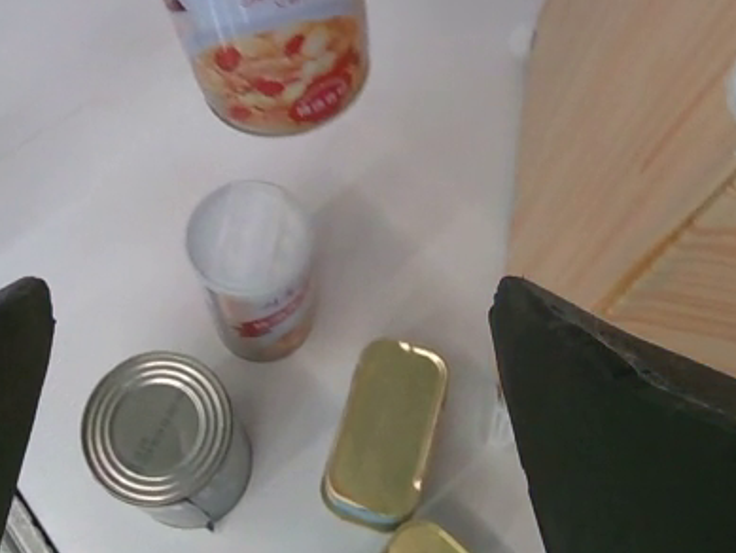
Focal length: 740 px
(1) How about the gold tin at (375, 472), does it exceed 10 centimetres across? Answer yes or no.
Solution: no
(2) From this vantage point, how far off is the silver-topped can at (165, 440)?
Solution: 34.9 centimetres
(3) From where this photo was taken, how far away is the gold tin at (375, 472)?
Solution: 38.8 centimetres
